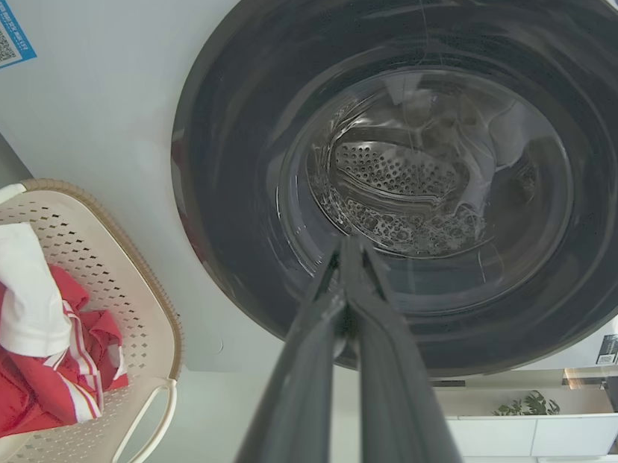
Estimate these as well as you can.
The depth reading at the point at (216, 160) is 37 centimetres.
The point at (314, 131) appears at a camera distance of 38 centimetres.
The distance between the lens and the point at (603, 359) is 47 centimetres.
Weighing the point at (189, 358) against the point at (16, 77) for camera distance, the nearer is the point at (16, 77).
